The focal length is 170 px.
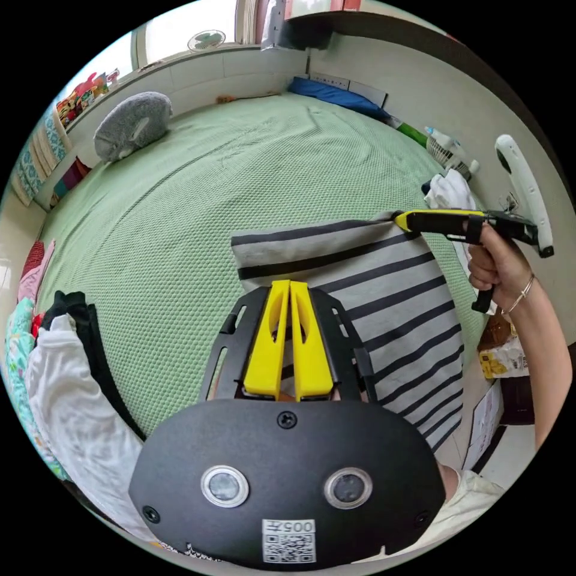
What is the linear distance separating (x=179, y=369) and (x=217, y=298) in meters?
0.08

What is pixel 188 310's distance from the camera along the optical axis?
0.14 metres

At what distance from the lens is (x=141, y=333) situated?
13.1 centimetres

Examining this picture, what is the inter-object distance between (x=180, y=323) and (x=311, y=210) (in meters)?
0.18

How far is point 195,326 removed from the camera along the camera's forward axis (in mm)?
139

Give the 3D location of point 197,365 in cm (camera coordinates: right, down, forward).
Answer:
(-8.2, 6.6, 12.8)

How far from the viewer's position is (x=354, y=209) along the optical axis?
18.6 centimetres

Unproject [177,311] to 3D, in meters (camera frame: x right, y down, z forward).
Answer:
(-0.110, 0.020, 0.142)

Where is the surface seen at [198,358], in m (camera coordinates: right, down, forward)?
(-0.081, 0.060, 0.130)

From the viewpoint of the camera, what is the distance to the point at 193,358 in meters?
0.13

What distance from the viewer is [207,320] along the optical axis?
14.1 cm

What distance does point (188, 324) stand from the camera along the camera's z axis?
13.9 cm

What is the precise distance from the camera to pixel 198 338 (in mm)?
136

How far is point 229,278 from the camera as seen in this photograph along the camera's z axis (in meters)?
0.15
